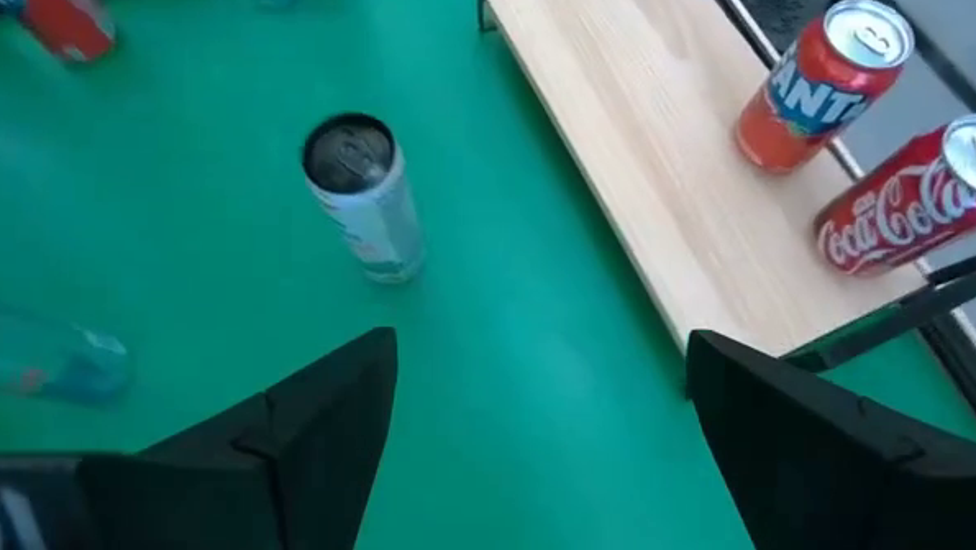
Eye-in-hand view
Starting from the current fingertip position, how should the arm move in the gripper frame to reach the Fanta can at <817, 84>? A rough figure will do.
=> 0.19 metres to the right, 0.04 metres up, 0.26 metres forward
From fingertips to the Coca-Cola can at <914, 209>, what's the distance? A rough figure will do.
=> 0.32 metres
